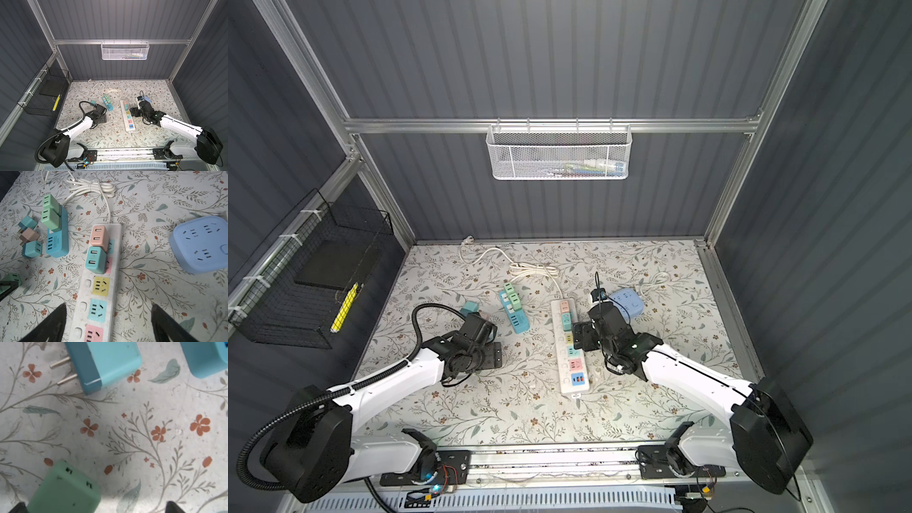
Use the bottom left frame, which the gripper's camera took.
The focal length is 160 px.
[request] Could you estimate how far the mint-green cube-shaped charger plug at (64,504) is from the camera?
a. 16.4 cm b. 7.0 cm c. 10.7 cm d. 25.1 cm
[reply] c.
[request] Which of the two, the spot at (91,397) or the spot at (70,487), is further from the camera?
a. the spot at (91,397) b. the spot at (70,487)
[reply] a.
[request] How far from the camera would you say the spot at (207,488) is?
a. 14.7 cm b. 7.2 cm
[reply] a.
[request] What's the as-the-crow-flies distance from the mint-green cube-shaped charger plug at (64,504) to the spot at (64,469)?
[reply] 2.2 cm
